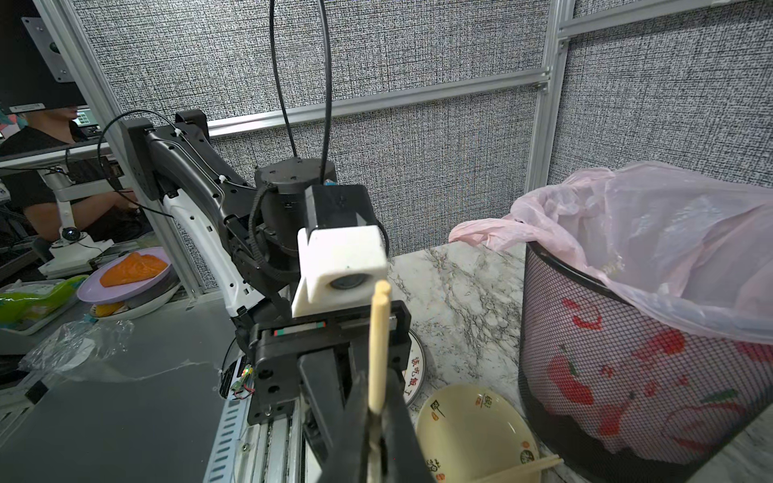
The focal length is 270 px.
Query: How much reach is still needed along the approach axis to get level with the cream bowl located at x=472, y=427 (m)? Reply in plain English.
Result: The cream bowl located at x=472, y=427: 0.169 m.
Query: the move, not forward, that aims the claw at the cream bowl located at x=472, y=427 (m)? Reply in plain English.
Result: Correction is 0.135 m right and 0.315 m down.
